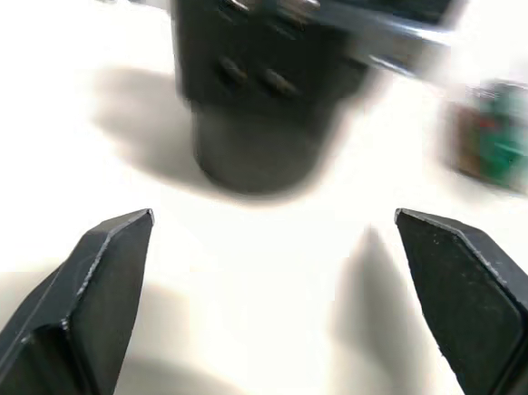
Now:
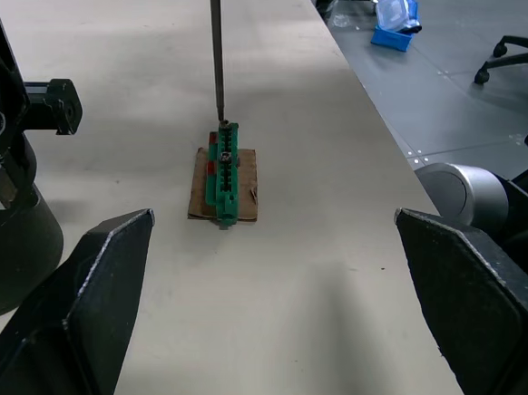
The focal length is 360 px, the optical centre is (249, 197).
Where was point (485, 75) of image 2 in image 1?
out of view
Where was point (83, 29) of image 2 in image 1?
out of view
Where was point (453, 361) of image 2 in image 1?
on the gripper
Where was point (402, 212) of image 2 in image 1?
on the gripper
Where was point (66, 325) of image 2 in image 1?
on the gripper
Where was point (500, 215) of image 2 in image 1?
out of view
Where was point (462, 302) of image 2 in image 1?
on the gripper
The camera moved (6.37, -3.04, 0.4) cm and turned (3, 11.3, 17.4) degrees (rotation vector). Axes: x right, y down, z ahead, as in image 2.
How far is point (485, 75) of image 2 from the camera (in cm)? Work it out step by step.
Match in image 1: out of view, so can't triangulate
Depth by eye: about 142.7 cm
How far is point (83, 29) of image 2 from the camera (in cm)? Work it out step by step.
Match in image 1: out of view, so can't triangulate
Depth by eye: about 23.6 cm
